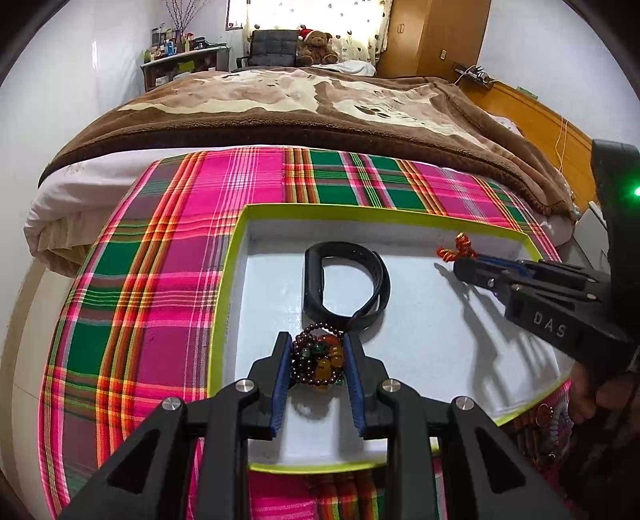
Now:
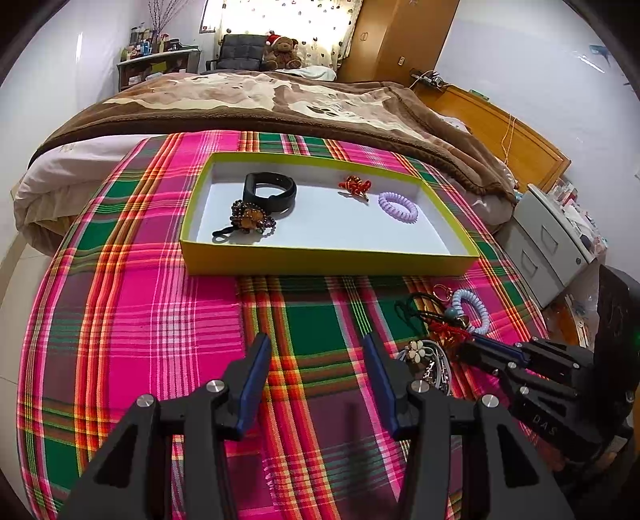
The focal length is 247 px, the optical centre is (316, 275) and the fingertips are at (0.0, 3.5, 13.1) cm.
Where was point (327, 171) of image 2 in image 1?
[420, 227]
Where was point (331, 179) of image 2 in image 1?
[423, 239]
